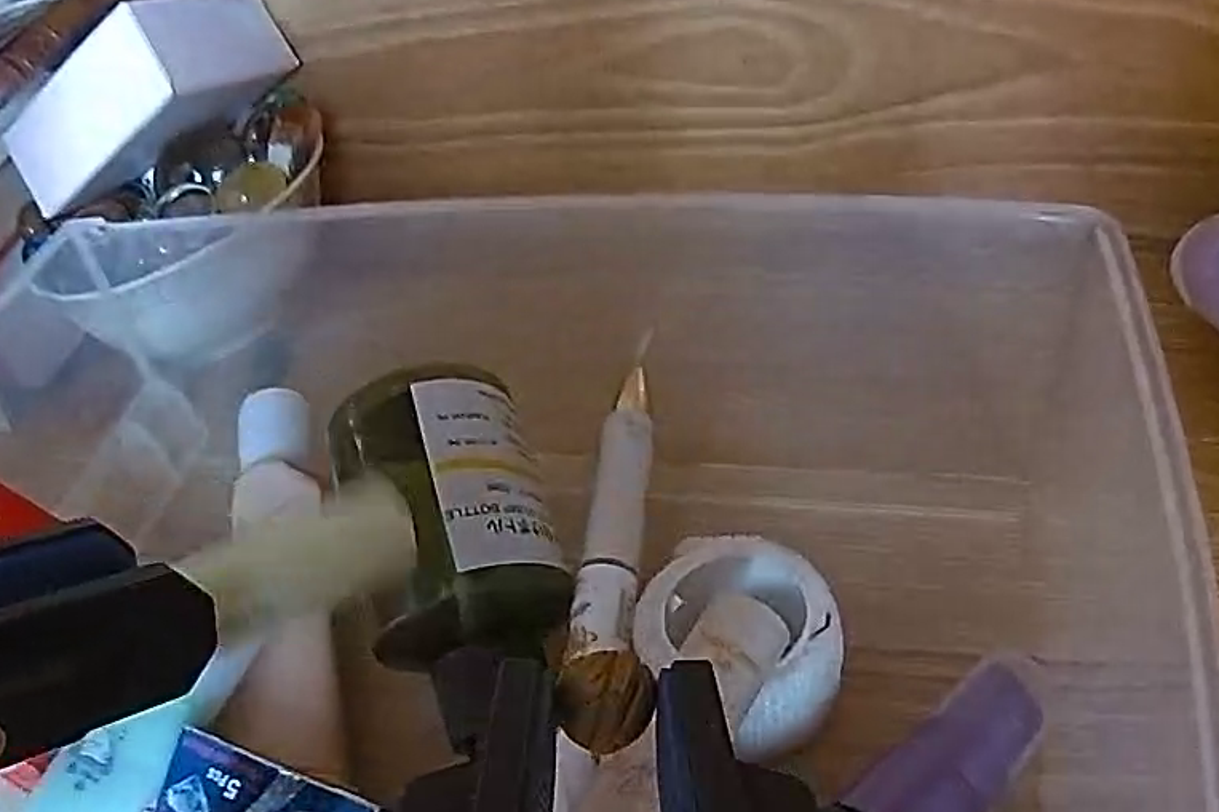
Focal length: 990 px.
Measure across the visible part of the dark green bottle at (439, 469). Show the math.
True size: about 5.6 cm
Endpoints: (415, 367), (481, 648)
Size in the image = sqrt((481 - 415)^2 + (648 - 367)^2) = 289 px
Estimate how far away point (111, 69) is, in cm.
24.5
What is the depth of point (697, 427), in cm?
23.1
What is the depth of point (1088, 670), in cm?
16.3
